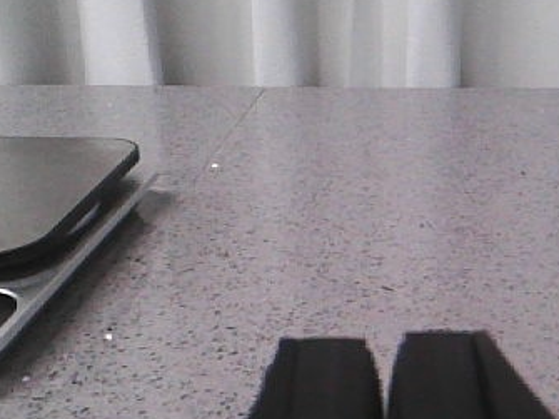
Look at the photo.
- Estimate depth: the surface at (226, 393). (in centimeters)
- 31.8 cm from the camera.
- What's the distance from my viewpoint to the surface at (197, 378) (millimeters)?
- I'd estimate 328 mm.
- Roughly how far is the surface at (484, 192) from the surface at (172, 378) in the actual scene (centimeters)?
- Estimated: 23.9 cm.
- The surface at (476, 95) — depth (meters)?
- Close to 0.680 m.
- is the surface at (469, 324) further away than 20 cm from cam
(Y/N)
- Y
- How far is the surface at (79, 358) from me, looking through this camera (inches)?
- 13.6 in or so.
